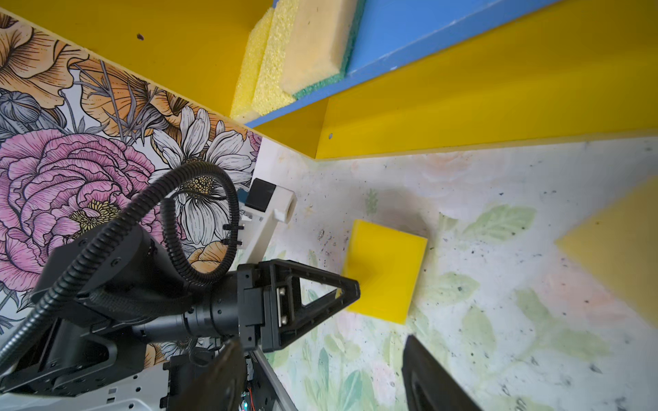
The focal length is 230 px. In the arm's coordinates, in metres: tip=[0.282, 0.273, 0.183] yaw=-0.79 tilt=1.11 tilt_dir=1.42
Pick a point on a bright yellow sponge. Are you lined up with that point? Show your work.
Bright yellow sponge: at (385, 271)
Going straight down, the gripper lands at: (471, 323)
Error right in the image ≈ -0.053 m
Error up in the image ≈ 0.044 m
Image right, in the arm's axes = (cos(yaw), sin(yaw)) = (cos(-0.79), sin(-0.79)) = (0.704, -0.710)
Image up, in the arm's axes = (-sin(yaw), cos(yaw)) = (0.710, 0.704)
Move = error right × image right + error up × image up = -0.053 × (0.704, -0.710) + 0.044 × (0.710, 0.704) = (-0.006, 0.069) m
New position = tip + move = (0.282, 0.273) + (-0.006, 0.069) = (0.276, 0.342) m
Distance to move = √((-0.006)² + 0.069²) = 0.069 m
Lined up (within 0.02 m)? 0.069 ≥ 0.02, so no
